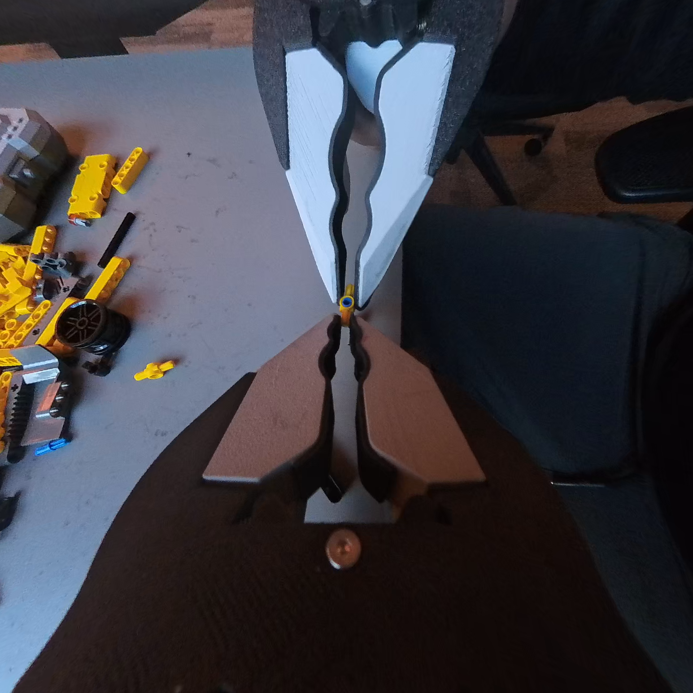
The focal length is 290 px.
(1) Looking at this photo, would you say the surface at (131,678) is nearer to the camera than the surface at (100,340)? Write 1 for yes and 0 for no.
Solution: 1
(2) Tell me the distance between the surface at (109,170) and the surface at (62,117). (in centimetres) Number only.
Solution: 10.1
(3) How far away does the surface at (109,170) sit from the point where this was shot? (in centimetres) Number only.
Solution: 23.1
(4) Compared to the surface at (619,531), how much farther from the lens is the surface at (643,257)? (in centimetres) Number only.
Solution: 4.8
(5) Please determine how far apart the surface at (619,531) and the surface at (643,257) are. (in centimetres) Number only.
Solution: 22.9
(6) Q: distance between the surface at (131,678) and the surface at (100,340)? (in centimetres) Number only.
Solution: 18.7
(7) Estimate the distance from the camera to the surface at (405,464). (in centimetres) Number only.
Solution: 6.8
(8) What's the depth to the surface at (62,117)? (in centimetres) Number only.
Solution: 26.3
